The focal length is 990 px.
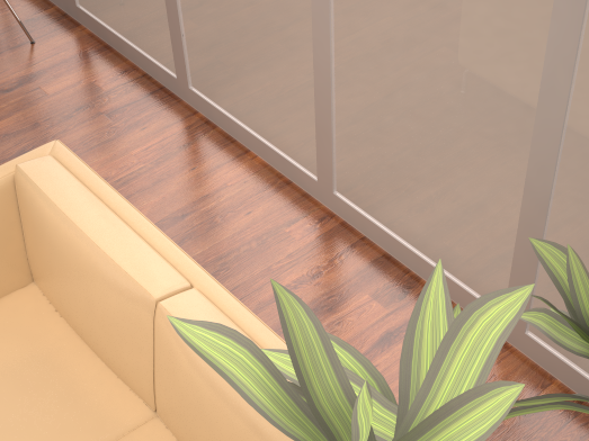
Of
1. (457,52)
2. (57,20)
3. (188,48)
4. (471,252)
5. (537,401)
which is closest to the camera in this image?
(537,401)

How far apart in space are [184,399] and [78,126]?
7.64 ft

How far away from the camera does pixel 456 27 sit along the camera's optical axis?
3.05 meters

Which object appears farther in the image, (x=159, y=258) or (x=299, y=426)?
(x=159, y=258)

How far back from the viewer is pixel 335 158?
3956 millimetres

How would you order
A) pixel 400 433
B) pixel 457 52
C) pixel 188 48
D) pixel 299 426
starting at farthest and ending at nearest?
pixel 188 48
pixel 457 52
pixel 299 426
pixel 400 433

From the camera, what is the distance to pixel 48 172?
3.13 meters

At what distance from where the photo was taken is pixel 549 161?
2989 millimetres

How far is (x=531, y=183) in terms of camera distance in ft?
10.2

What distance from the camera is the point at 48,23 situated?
5400 mm

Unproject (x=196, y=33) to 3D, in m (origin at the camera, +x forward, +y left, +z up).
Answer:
(4.38, 0.43, 0.82)

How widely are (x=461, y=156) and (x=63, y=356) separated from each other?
1.45m

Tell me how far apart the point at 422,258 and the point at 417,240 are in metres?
0.08

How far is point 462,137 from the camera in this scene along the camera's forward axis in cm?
327

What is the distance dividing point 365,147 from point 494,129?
2.37 feet

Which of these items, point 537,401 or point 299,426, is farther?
point 537,401

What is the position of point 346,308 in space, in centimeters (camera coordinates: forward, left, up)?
(377, -20, -34)

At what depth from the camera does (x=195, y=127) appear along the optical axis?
466 cm

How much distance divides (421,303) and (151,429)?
1.91 meters

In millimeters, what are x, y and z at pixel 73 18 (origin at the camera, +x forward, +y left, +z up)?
(5424, 1193, 1090)

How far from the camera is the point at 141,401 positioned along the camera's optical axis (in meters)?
2.99

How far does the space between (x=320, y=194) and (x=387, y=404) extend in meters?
2.97

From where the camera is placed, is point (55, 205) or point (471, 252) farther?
point (471, 252)
